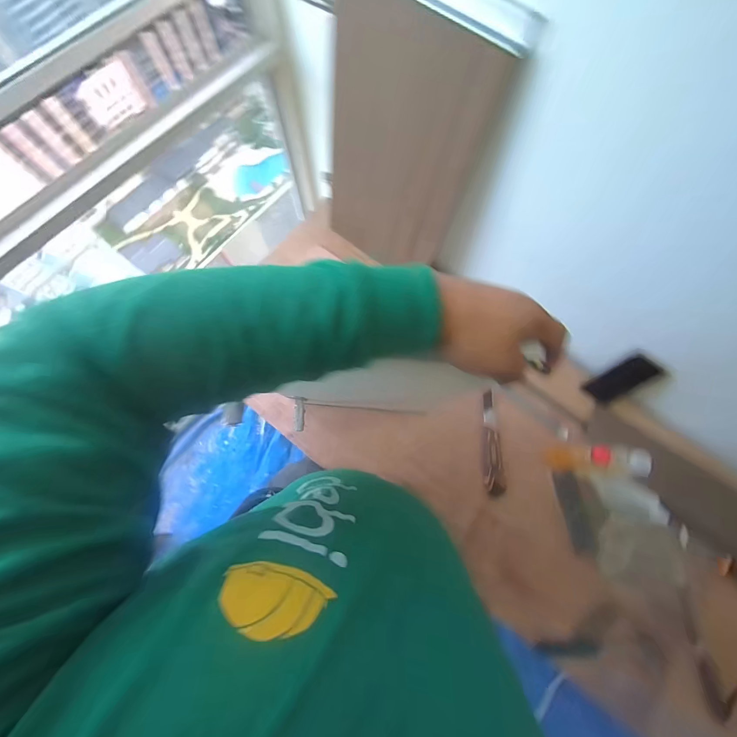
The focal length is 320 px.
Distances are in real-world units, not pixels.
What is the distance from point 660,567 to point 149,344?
3.259 feet

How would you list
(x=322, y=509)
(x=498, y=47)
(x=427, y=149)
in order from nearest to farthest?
(x=322, y=509) < (x=498, y=47) < (x=427, y=149)

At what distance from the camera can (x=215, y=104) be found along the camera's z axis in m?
0.722

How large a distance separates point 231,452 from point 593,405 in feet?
4.396

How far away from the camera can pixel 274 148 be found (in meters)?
0.924

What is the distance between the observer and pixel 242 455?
1409 millimetres

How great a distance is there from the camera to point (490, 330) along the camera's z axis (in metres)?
0.225

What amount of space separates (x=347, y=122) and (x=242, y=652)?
0.836 meters

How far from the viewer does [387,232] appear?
2.658 feet

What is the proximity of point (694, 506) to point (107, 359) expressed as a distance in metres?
1.063

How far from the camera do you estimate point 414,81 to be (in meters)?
0.536

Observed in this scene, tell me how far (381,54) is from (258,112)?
44.8 cm

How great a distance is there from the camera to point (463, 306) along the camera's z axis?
0.230 m

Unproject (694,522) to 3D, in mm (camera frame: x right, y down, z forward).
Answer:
(745, 352, 733)

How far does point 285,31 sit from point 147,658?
3.443 ft

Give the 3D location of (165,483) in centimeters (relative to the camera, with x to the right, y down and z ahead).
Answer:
(-82.9, 47.2, 132.6)

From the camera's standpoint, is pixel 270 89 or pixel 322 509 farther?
pixel 270 89

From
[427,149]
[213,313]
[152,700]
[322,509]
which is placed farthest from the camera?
[427,149]

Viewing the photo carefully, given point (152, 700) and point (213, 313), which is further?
point (213, 313)

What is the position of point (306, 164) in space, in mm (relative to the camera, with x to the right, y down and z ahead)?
(-197, -649, 1035)

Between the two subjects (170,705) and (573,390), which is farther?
(573,390)

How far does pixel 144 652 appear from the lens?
13.7 cm

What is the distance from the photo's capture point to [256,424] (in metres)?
1.432
